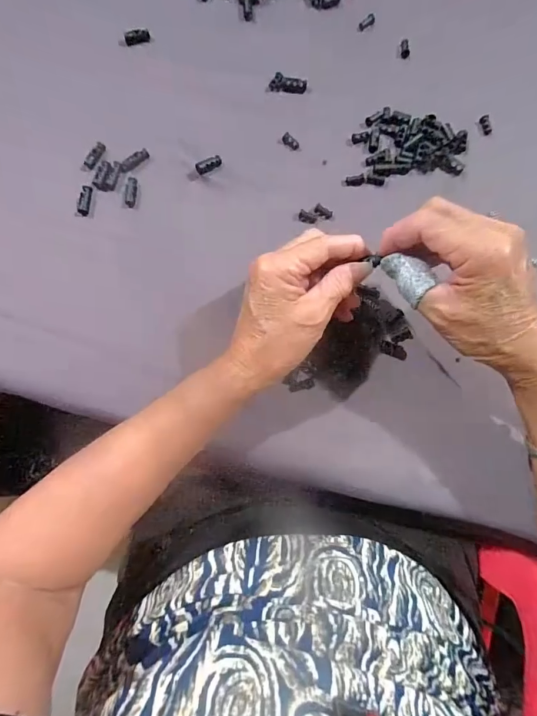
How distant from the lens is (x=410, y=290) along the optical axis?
0.256m

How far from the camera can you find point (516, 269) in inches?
8.91

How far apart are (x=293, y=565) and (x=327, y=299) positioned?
7.72 inches

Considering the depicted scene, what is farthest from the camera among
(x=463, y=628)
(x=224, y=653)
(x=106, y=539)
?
(x=463, y=628)

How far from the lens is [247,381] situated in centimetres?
26.6

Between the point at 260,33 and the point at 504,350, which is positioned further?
the point at 260,33

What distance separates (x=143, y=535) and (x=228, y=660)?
7.15 inches

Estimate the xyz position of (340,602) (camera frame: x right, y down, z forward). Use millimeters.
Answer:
(50, 172, 273)

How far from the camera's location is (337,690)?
0.700ft

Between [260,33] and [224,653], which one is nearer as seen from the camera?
[224,653]

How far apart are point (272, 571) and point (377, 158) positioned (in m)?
0.366

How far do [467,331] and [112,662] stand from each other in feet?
1.141

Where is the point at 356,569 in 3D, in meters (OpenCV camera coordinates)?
(0.065, 0.158, 0.290)

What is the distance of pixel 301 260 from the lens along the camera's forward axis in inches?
10.27

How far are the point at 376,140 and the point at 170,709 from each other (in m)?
0.443

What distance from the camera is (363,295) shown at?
33.4cm

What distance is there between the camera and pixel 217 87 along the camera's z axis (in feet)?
1.280

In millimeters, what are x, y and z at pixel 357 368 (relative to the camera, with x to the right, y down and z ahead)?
(75, 9, 329)

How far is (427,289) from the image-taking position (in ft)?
0.821

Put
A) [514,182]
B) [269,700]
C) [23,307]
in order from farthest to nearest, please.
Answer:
[514,182]
[23,307]
[269,700]

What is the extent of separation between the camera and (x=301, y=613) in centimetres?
26.3

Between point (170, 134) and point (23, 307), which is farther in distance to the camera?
point (23, 307)

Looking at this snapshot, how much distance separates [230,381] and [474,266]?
166 mm
